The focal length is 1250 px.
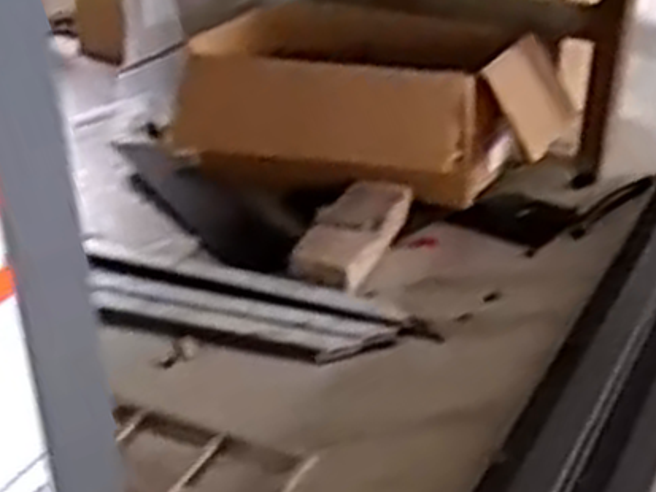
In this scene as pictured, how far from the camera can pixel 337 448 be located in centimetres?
104.4

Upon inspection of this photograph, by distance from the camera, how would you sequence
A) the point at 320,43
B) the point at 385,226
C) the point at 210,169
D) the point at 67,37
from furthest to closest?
the point at 67,37, the point at 320,43, the point at 210,169, the point at 385,226

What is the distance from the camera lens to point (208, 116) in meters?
1.57

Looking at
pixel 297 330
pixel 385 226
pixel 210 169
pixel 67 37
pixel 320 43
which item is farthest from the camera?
pixel 67 37

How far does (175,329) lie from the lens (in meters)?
1.29

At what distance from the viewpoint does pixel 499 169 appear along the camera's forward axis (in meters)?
1.59

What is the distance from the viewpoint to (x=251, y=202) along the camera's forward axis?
61.89 inches

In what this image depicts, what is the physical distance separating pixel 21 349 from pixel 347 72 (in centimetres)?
126.6

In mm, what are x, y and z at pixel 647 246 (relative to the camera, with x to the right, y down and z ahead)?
(346, 1, 1345)

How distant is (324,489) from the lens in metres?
1.01

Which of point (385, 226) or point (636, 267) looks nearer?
point (636, 267)

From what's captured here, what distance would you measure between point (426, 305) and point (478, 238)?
0.16 meters

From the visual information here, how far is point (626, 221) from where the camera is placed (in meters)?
1.50

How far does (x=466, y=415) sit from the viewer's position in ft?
3.56

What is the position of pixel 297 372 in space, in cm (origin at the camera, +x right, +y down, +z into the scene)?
(-2.9, 12.1, 120.3)

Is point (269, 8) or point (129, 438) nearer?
point (129, 438)

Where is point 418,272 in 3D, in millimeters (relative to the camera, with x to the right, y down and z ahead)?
(106, 31, 1460)

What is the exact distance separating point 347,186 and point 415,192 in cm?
9.0

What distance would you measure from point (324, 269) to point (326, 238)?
5.1 centimetres

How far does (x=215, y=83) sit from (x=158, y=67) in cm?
22.0

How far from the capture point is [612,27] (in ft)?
5.20

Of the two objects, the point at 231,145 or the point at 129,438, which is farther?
the point at 231,145

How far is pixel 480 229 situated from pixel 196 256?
36.7 centimetres
